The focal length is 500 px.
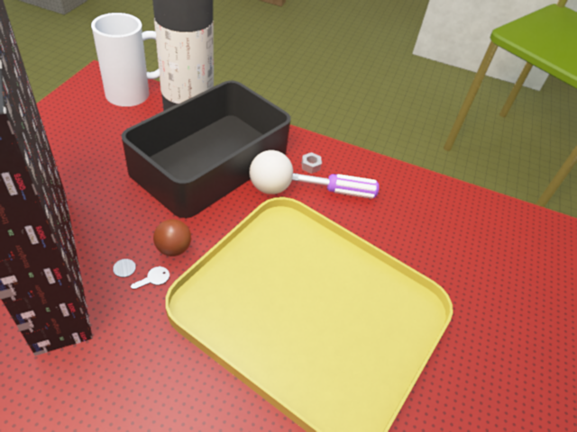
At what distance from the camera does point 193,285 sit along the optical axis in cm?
55.2

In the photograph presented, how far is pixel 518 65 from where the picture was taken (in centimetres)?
214.7

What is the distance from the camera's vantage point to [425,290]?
0.583m

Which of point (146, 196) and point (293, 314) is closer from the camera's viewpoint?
point (293, 314)

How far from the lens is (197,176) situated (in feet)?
1.915

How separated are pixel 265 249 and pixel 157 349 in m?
0.171

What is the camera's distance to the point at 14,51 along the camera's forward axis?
431mm

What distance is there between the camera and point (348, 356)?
515 millimetres

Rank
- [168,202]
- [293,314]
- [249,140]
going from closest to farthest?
[293,314] → [168,202] → [249,140]

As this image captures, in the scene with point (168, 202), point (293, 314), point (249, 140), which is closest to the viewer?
point (293, 314)

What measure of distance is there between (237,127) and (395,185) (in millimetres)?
249

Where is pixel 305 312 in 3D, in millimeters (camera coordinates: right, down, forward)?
(18, 106, 545)

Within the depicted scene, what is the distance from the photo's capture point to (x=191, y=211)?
615 mm

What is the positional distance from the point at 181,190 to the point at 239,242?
9.2cm

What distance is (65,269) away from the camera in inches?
16.18

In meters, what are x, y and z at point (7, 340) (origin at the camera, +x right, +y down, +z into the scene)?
(-0.278, 0.123, 0.491)

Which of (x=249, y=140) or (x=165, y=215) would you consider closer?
(x=165, y=215)

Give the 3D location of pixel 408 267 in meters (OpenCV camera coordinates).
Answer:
(0.142, 0.061, 0.585)

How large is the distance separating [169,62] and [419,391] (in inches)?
19.98

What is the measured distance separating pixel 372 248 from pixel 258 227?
143mm

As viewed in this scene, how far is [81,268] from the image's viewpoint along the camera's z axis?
0.555 meters

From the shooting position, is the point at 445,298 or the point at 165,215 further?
the point at 165,215

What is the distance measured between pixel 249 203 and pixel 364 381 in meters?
0.268
